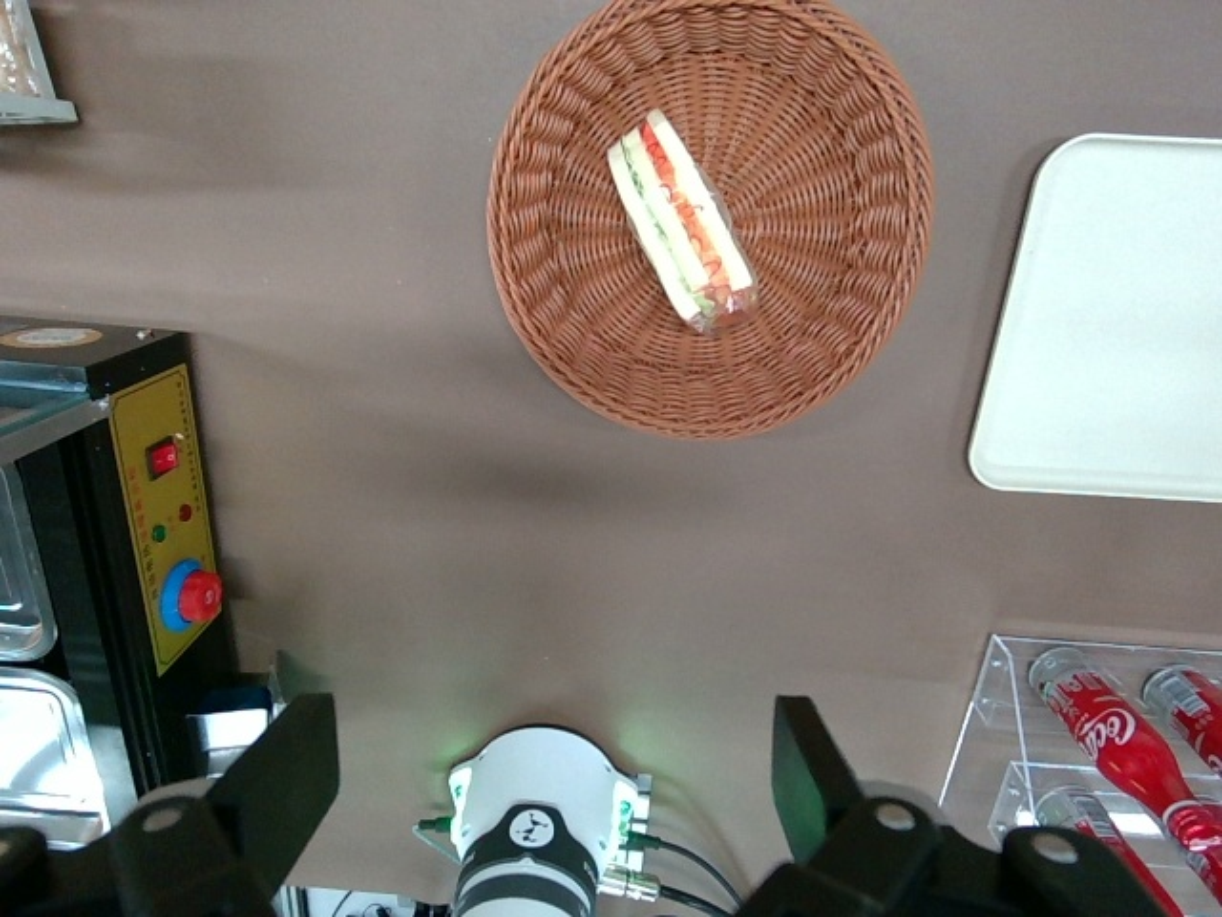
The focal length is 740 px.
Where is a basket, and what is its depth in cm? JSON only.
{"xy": [573, 325], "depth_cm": 54.9}
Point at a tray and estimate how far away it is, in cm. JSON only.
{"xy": [1117, 325], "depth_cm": 55.4}
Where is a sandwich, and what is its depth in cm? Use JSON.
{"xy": [680, 216], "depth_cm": 44.9}
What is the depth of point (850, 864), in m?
0.094
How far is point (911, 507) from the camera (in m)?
0.620
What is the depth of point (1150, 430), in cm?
58.5
